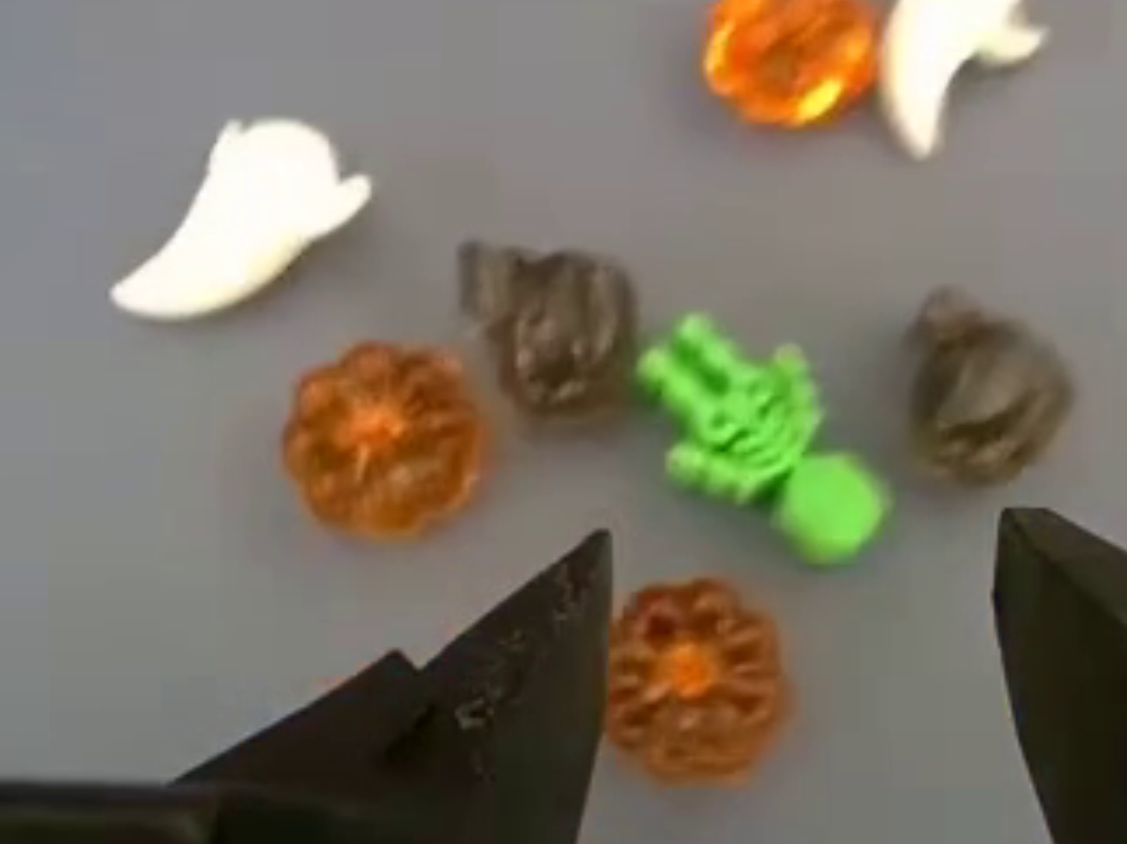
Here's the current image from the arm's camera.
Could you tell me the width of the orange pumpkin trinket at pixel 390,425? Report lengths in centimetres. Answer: 2.3 centimetres
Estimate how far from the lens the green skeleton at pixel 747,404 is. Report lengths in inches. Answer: 5.3 inches
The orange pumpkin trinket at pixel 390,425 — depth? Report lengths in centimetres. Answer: 13.3 centimetres
